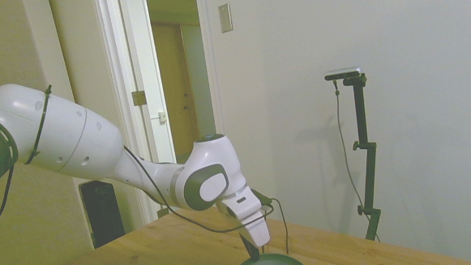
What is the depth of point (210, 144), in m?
0.658
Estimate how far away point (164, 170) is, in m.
0.685
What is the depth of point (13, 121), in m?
0.400
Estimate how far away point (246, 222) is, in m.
0.678
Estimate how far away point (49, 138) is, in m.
0.427
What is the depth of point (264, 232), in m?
0.692
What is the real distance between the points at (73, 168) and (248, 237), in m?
0.399
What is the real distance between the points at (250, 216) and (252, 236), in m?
0.042
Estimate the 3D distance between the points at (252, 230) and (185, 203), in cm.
16.0
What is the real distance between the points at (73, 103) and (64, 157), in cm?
8.3
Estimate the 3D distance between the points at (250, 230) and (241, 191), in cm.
8.9
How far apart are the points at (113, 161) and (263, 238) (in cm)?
35.9
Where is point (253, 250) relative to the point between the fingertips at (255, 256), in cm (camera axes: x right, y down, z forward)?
-0.7, -2.1, -2.3
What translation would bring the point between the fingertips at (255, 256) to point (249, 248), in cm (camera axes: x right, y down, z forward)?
-1.8, -2.9, -2.9
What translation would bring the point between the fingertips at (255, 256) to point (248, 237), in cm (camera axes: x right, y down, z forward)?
-2.1, -7.3, -10.2
